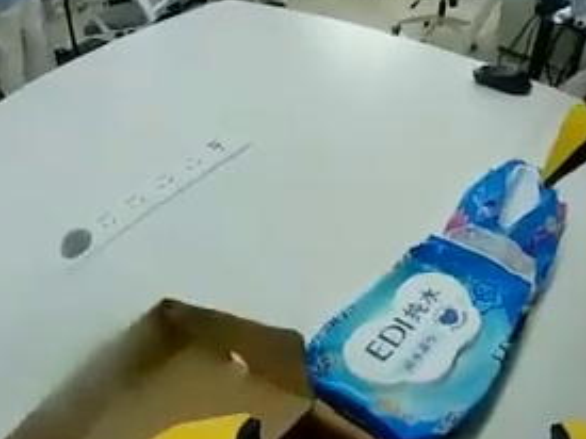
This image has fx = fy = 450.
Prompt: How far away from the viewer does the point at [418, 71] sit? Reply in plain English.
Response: The camera is 69.6 cm from the point at [418, 71].

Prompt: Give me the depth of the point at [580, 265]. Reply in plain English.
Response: Depth: 36.9 cm.

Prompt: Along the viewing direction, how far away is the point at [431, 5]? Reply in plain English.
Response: Maybe 317.8 cm.

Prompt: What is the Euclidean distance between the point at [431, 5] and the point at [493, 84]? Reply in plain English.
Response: ~303.1 cm

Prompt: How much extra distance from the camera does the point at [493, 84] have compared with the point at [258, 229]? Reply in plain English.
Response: Roughly 20.0 cm farther from the camera.

